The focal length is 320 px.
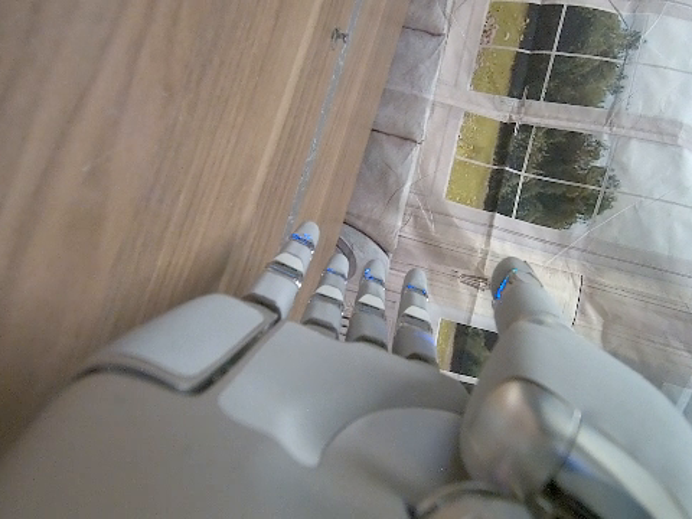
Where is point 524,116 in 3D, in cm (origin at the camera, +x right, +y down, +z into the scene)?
(31.6, -23.3, 53.8)

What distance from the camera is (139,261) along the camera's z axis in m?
0.137

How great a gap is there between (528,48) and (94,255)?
67.2cm

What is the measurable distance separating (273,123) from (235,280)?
3.82 inches

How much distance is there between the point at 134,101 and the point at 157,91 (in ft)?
0.035

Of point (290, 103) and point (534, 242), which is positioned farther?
point (534, 242)

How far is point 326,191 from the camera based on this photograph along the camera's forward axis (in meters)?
0.388

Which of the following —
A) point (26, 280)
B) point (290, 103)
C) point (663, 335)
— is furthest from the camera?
point (663, 335)

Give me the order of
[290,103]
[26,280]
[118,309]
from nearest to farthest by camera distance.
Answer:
[26,280]
[118,309]
[290,103]

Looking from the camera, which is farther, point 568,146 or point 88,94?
point 568,146

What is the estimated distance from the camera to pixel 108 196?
0.381 feet

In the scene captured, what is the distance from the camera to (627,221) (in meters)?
0.481

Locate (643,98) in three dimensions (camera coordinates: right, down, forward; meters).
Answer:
(0.485, -0.242, 0.473)

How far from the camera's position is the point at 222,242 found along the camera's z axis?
19.4cm

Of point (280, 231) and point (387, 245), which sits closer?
point (280, 231)

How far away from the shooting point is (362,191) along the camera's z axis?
576 mm

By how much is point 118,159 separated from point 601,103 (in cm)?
66.1

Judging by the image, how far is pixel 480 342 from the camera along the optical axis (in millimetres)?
544

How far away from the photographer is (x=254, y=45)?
17.0 cm

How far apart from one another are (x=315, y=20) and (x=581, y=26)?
1.787 feet

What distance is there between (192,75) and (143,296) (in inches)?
3.35

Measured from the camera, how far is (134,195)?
12.6cm

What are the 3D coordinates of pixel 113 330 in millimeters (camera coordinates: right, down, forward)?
(-88, 26, 134)
